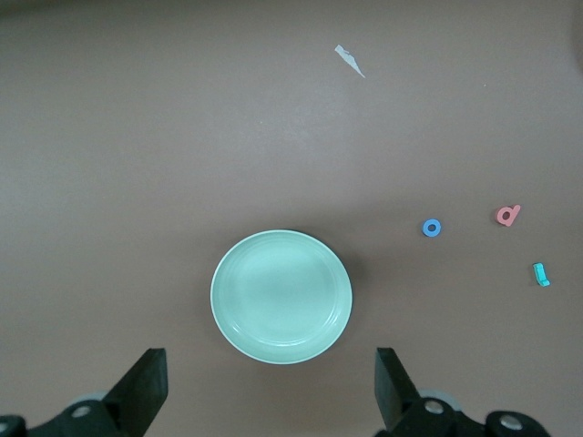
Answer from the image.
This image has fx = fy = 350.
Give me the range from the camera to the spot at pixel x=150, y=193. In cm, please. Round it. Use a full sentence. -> From the look of it, the spot at pixel x=150, y=193 is 50cm from the camera.
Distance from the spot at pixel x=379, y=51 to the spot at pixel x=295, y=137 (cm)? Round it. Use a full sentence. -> The spot at pixel x=295, y=137 and the spot at pixel x=379, y=51 are 16cm apart.
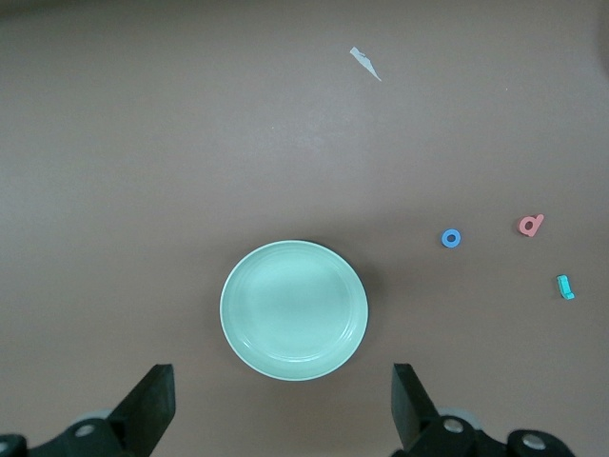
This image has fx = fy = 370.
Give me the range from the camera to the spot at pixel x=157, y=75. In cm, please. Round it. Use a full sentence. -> From the look of it, the spot at pixel x=157, y=75 is 47cm from the camera.
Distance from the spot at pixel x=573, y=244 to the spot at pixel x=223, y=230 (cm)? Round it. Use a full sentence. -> The spot at pixel x=223, y=230 and the spot at pixel x=573, y=244 are 47cm apart.
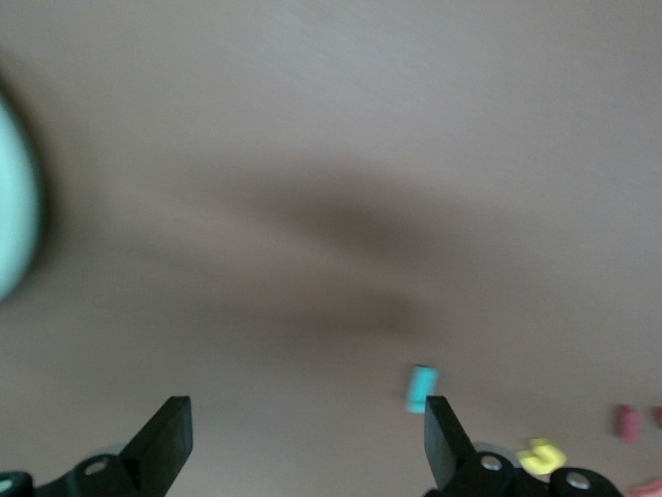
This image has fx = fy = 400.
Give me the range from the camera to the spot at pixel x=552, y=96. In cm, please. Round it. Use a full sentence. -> From the look of it, the spot at pixel x=552, y=96 is 23cm from the camera.
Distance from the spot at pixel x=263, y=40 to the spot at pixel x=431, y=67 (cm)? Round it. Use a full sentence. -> The spot at pixel x=431, y=67 and the spot at pixel x=263, y=40 are 10cm apart.
